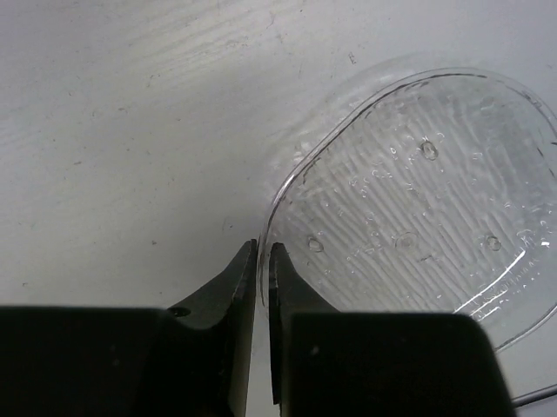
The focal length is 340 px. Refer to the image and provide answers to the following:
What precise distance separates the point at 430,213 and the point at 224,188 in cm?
9.3

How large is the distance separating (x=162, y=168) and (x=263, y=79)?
54 mm

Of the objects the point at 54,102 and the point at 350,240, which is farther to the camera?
the point at 350,240

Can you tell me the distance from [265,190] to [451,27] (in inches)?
3.82

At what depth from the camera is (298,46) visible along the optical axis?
0.420ft

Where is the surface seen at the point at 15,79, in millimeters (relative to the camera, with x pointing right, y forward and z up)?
(-95, 122, 49)

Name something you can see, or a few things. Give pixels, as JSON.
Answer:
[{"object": "clear plate", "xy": [418, 200]}]

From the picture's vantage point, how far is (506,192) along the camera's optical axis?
0.499 feet

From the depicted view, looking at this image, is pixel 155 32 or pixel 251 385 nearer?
pixel 155 32

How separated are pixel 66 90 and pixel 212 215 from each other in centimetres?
7.2

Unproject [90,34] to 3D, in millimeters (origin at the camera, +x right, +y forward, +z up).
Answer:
(-67, 119, 64)

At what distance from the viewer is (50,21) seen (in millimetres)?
117

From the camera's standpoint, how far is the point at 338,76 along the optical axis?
13.3cm

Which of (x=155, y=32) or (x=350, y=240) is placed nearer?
(x=155, y=32)

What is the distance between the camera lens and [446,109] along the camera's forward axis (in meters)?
0.138

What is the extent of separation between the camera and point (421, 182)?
0.148 meters

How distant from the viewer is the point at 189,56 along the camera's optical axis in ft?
0.411

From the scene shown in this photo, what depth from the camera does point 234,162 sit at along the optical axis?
14.1 cm
